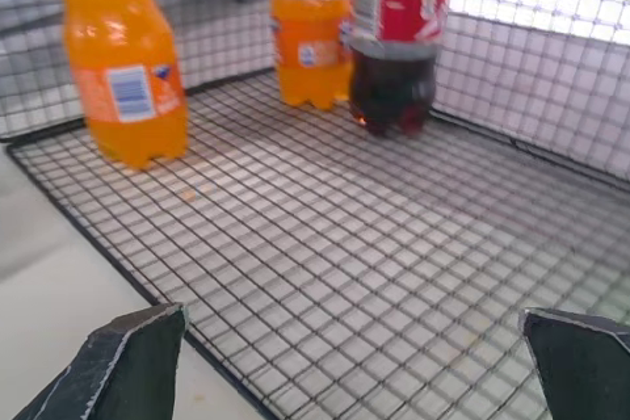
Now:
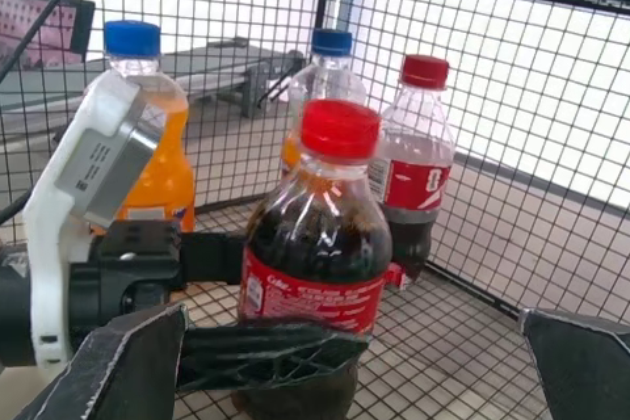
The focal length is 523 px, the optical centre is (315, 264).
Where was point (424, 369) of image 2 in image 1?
[431, 207]
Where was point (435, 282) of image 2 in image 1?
[443, 129]
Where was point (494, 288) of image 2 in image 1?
[507, 127]
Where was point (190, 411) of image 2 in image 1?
[193, 258]
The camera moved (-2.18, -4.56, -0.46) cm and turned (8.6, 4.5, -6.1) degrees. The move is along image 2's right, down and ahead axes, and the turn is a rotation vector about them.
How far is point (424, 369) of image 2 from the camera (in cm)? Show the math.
Match in image 1: (431, 207)
Lens distortion: small
With the camera's turn undone = (431, 207) rotated by (-8.6, -4.5, 6.1) degrees = (389, 296)
Shift in y = 296 - 369 = -73 px
Pixels from centre = 296 - 264 = 32 px
Depth = (focal length · move down - pixels from centre · move ahead) / shift = (523 · (-4.56) - 32 · (-0.46)) / (-73) = (-2384.88 - (-14.72)) / (-73) = -2370.16 / (-73) = 32.5 cm
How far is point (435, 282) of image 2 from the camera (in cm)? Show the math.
Match in image 1: (443, 129)
Lens distortion: small
With the camera's turn undone = (443, 129) rotated by (-8.6, -4.5, 6.1) degrees = (407, 223)
Shift in y = 223 - 282 = -59 px
Pixels from centre = 223 - 264 = -41 px
Depth = (focal length · move down - pixels from centre · move ahead) / shift = (523 · (-4.56) - (-41) · (-0.46)) / (-59) = (-2384.88 - 18.86) / (-59) = -2403.74 / (-59) = 40.7 cm
